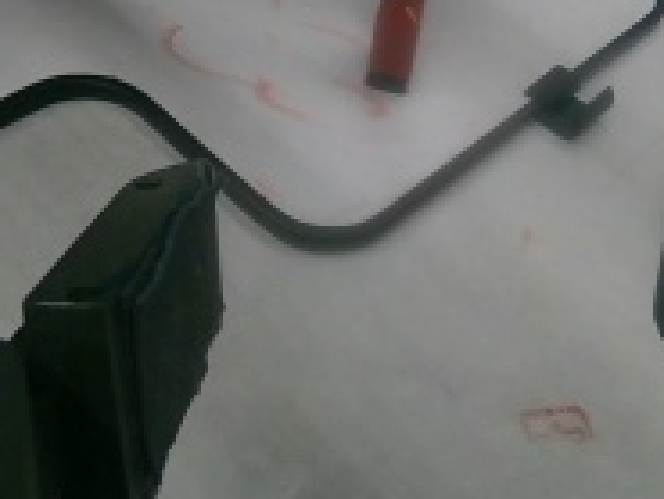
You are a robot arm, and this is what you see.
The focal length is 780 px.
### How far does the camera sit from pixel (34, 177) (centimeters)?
17.8 cm

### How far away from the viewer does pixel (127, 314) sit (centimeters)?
7.2 cm

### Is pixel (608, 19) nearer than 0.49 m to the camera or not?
yep

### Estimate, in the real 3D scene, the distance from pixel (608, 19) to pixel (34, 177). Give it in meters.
0.167 m

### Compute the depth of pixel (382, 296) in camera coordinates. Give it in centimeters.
16.9 cm

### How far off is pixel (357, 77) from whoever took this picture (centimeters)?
20.3 cm

